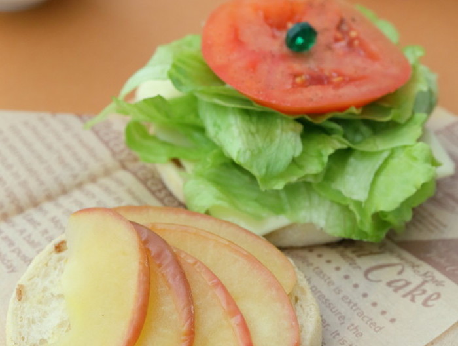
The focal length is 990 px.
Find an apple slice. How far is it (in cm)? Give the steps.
Position in the image: (222, 230)
Edges: (114, 208), (294, 269)
Apparent size = √((294 − 114)² + (269 − 208)²) = 190 px
Physical size ≈ 5.7 cm
Depth = focal length × physical size / apparent size = 990 × 5.7 / 190 = 29.7 cm
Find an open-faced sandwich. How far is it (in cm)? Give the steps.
Position in the image: (161, 287)
Edges: (19, 282), (310, 292)
Apparent size = √((310 − 19)² + (292 − 282)²) = 291 px
Physical size ≈ 8.0 cm
Depth = focal length × physical size / apparent size = 990 × 8.0 / 291 = 27.2 cm
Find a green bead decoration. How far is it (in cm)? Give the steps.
Position in the image: (301, 37)
Edges: (288, 48), (313, 27)
Apparent size = √((313 − 288)² + (48 − 27)²) = 33 px
Physical size ≈ 1.0 cm
Depth = focal length × physical size / apparent size = 990 × 1.0 / 33 = 30.0 cm
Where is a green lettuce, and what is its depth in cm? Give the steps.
Position in the image: (288, 149)
Edges: (102, 112), (434, 175)
Apparent size = √((434 − 102)² + (175 − 112)²) = 338 px
Physical size ≈ 11.2 cm
Depth = focal length × physical size / apparent size = 990 × 11.2 / 338 = 32.8 cm
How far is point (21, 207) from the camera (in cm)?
34.7
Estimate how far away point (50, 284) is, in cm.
29.2
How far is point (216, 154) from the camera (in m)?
0.33
